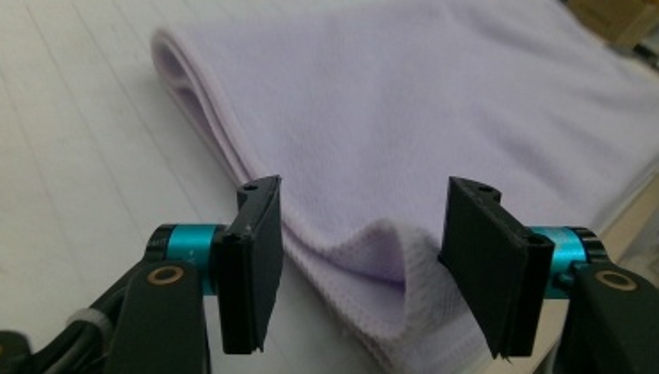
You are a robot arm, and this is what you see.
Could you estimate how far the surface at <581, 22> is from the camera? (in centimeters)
Around 239.2 cm
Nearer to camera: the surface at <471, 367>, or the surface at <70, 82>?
The surface at <471, 367>
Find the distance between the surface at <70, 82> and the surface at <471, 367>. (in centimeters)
Around 18.7 cm
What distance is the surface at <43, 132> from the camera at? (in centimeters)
Around 14.2 cm
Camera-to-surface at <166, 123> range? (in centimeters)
Around 16.3 cm
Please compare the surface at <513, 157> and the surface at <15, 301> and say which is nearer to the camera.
The surface at <15, 301>
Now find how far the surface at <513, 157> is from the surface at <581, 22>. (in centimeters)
Around 281.4 cm
